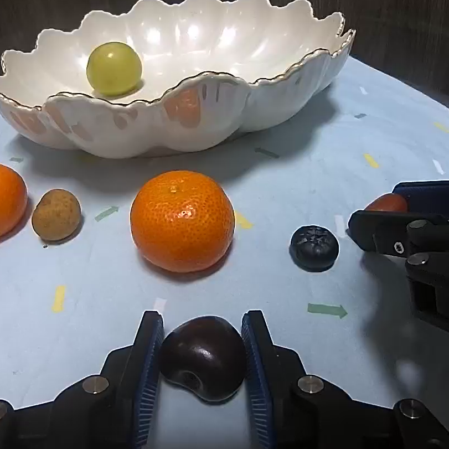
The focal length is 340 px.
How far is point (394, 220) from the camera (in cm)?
12.0
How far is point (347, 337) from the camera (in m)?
0.118
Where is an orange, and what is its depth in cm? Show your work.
Pixel: (182, 215)
Edges: (130, 221), (234, 221)
Span in pixels = 234 - 130 = 104 px
Actual span ≈ 4.3 cm
Depth = focal length · actual span / span in pixels = 340 · 4.3 / 104 = 14.1 cm
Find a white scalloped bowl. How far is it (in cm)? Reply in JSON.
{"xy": [216, 82], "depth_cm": 13.1}
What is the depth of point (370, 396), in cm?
10.0
